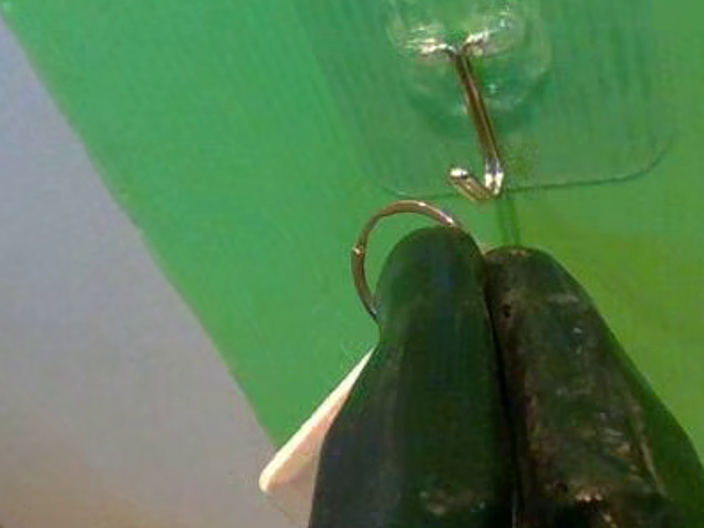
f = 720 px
Determine the additional camera distance of the spot at (144, 38) over the spot at (298, 29). Use centimeters. Reply in plain English.
Answer: The offset in depth of the spot at (144, 38) relative to the spot at (298, 29) is 2.1 centimeters.
Less than 20 centimeters from the camera: is that where the spot at (215, 475) is? Reply YES or NO.
Answer: NO
Could you work out the distance between the spot at (144, 38) and the spot at (298, 29)? Use centimeters. Reply in plain English.
Answer: The 3D distance between the spot at (144, 38) and the spot at (298, 29) comes to 4.0 centimeters.
Given the spot at (297, 128) and the spot at (504, 385), return the one closer to the camera. Reply in plain English.
Answer: The spot at (297, 128) and the spot at (504, 385) differ in depth, and the closer of them is the spot at (504, 385).
how far away is the spot at (504, 385) from the spot at (539, 176)
Use centimeters. Reply in plain English.
Answer: The real-world distance between the spot at (539, 176) and the spot at (504, 385) is approximately 6.2 centimeters.
